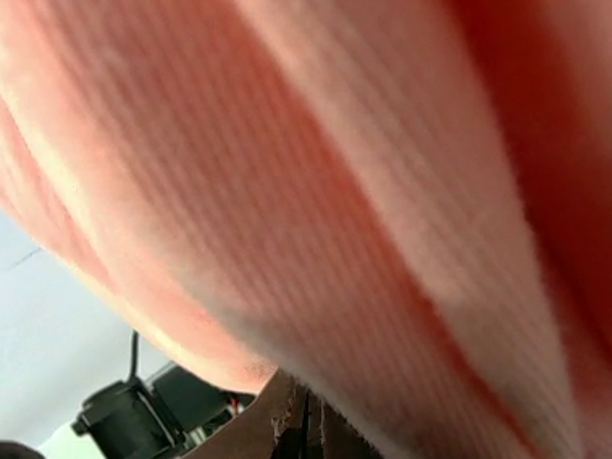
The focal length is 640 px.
- Please tell me the depth of pixel (x=459, y=345) as seen from the camera. Reply in plain English.
- The distance from the camera to pixel (x=459, y=345) comes out to 71 mm.
- Is it pixel (x=92, y=453) or pixel (x=398, y=131) that's farther from the camera? Reply in plain English.
- From the camera's viewpoint, the farther of pixel (x=92, y=453) and pixel (x=398, y=131) is pixel (x=92, y=453).
- Can you tell me whether pixel (x=110, y=327) or pixel (x=577, y=80) is closer to the camera? Reply in plain English.
- Comparing how far pixel (x=110, y=327) and pixel (x=577, y=80) are from the camera, the nearer is pixel (x=577, y=80).
- Say the depth of pixel (x=473, y=231). Reply in plain English.
- The depth of pixel (x=473, y=231) is 67 mm.
- What is the distance between the camera and pixel (x=283, y=433)? Reply in plain English.
- Relative to the camera, pixel (x=283, y=433) sits at a depth of 90 mm.
- Can you estimate how far pixel (x=398, y=131) is from pixel (x=473, y=231)? Reply in plain English.
- The estimated distance from pixel (x=398, y=131) to pixel (x=473, y=231) is 14 mm.
